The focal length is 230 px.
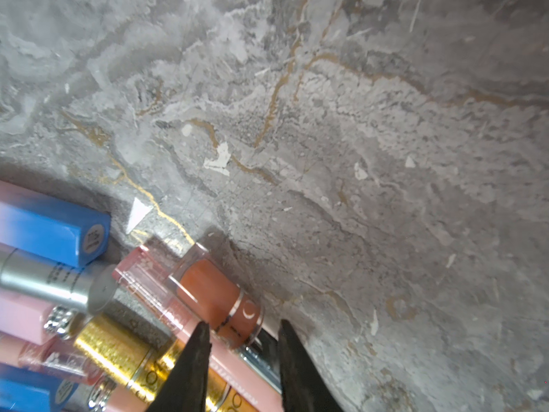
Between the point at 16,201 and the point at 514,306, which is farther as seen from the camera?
the point at 514,306

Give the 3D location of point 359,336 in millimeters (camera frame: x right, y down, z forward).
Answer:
(41, 60, 121)

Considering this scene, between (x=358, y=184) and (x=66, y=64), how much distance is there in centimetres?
13.8

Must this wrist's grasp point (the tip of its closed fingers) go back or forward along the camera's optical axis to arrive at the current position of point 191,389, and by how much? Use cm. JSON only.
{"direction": "back", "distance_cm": 3.2}

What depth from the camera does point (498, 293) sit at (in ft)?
0.379

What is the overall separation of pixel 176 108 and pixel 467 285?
0.148 metres

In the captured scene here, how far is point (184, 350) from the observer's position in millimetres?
74

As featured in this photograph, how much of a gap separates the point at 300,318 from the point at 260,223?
50mm

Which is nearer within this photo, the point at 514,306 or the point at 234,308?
the point at 234,308

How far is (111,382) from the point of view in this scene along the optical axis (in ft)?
0.409

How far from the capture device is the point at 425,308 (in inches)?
4.62

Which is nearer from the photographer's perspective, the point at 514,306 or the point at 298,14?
the point at 298,14

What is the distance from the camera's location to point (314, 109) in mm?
98

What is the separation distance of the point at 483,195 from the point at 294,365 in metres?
0.099

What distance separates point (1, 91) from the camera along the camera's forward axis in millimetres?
92

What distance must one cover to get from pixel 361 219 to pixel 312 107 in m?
0.050

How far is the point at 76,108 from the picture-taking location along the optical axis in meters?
0.095

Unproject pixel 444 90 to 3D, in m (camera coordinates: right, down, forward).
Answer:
(0.064, -0.042, 0.097)

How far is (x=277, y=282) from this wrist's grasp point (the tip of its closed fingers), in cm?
2.7

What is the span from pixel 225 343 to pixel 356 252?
70 millimetres

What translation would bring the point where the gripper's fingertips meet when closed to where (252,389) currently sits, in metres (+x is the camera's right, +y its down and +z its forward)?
(0.001, 0.030, 0.013)

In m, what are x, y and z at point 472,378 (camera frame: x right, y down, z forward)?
(0.094, 0.077, 0.125)

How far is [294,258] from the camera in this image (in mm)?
111

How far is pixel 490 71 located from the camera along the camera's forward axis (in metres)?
0.096

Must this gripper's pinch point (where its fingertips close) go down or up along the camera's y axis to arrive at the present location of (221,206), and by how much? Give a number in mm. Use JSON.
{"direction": "up", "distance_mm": 49}
